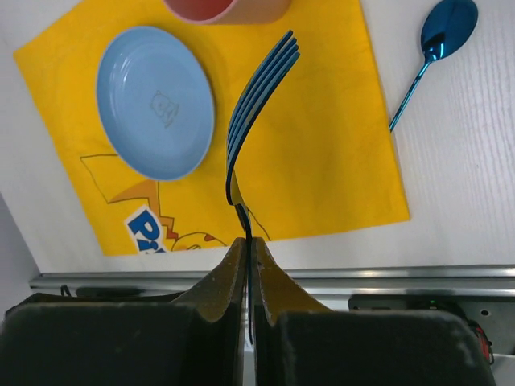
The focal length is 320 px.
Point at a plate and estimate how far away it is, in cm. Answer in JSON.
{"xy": [154, 96], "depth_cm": 43.6}
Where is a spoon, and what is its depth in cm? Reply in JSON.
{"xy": [451, 22], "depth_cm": 27.5}
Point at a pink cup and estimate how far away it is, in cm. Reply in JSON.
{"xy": [235, 15], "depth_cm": 25.6}
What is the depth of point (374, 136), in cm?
33.7
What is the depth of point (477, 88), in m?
0.286
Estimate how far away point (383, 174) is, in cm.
34.7
